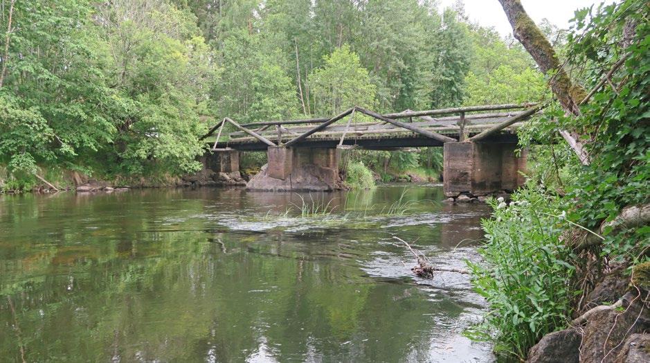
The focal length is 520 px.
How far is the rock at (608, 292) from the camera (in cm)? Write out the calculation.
Opposite edges: (583, 311), (625, 276)
True span ~ 36.4 cm
Span in pixels = sqrt((625 - 583)**2 + (311 - 276)**2) = 55 px
Depth = focal length * true span / span in pixels = 520 * 36.4 / 55 = 344.1 cm
